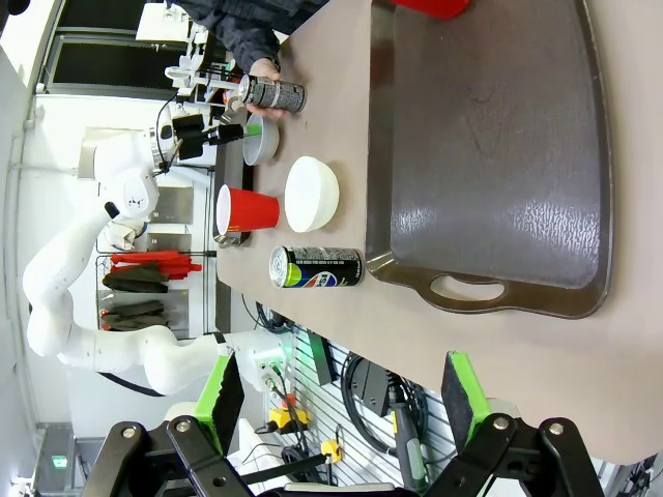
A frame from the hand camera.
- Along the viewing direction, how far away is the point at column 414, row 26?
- It's 0.393 meters away.
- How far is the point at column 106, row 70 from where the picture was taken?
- 3.103 meters or so.
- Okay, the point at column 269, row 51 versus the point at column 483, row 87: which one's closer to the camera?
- Pretty sure it's the point at column 483, row 87.
